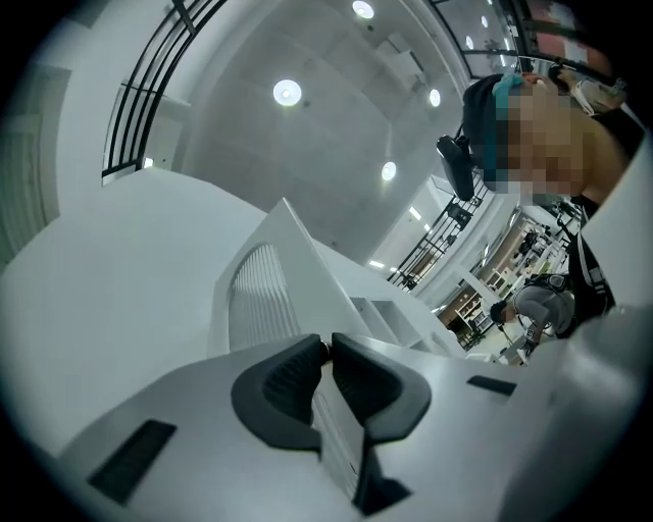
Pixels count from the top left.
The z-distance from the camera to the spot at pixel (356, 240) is 598.2 centimetres.
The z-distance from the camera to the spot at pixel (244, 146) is 290.3 centimetres.
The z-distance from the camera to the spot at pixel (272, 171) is 360.5 centimetres.
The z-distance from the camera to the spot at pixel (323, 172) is 408.3 centimetres.
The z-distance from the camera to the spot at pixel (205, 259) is 70.6 centimetres.
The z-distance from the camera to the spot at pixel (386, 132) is 344.0 centimetres.
